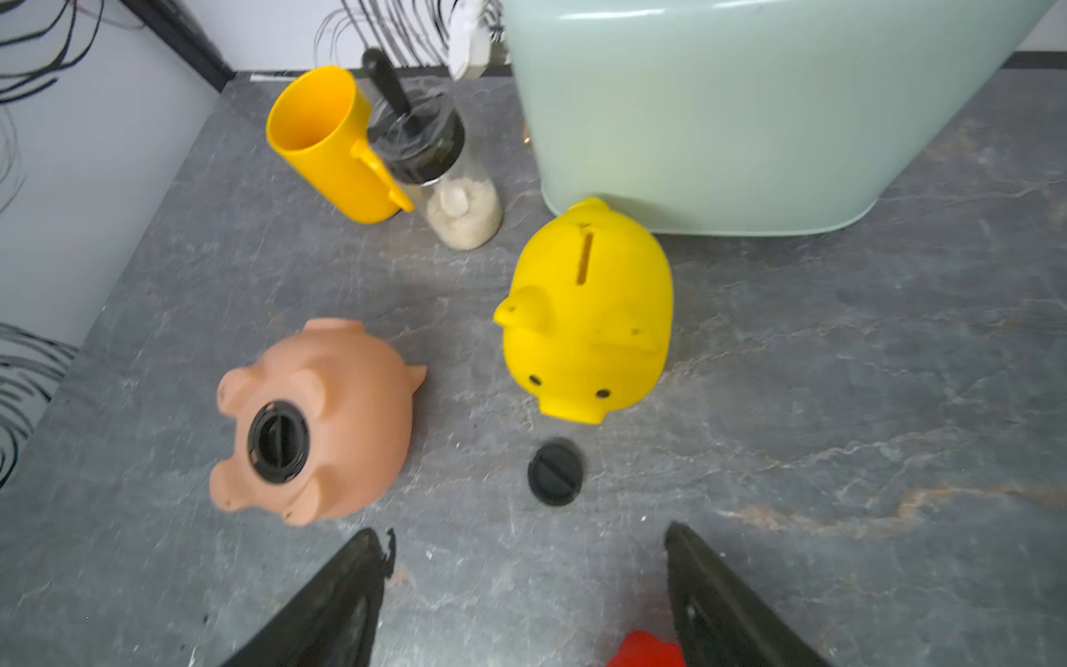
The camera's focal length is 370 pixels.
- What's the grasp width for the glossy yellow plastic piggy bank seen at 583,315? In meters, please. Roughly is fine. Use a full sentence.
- Width-wise, the glossy yellow plastic piggy bank seen at 583,315 comes in at 0.10m.
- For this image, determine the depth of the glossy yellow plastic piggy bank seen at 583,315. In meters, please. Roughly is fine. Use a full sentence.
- From the viewpoint of this photo, the glossy yellow plastic piggy bank seen at 583,315 is 0.18m away.
